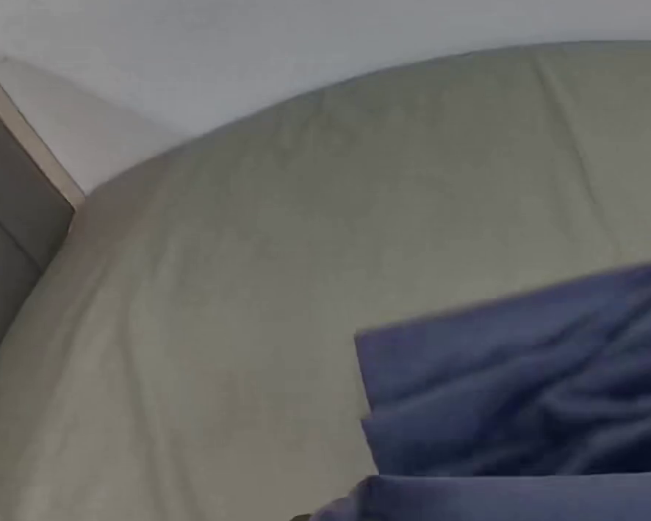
- So how far is the surface at (279, 90) from the surface at (50, 45)?
A. 74.4 cm B. 36.3 cm C. 17.7 cm
- B
- is the surface at (552, 422) more distant from the lens than the surface at (50, 45)
A. No B. Yes
- A
- How far is the surface at (205, 500) from where the picture was taken?
A. 27.9 cm B. 18.4 cm
- B
- What's the spatial distance between the surface at (552, 422) and the surface at (156, 364)?
A. 43.2 cm B. 24.7 cm
- B
- The surface at (393, 409) and the surface at (279, 90): how much farther off is the second one?
A. 40.1 cm B. 76.2 cm
- A
- Say the depth of the surface at (156, 364).
A. 27.1 cm B. 69.7 cm C. 43.4 cm
- A
- More than 40 cm between the camera and the surface at (199, 282)?
A. Yes B. No
- B
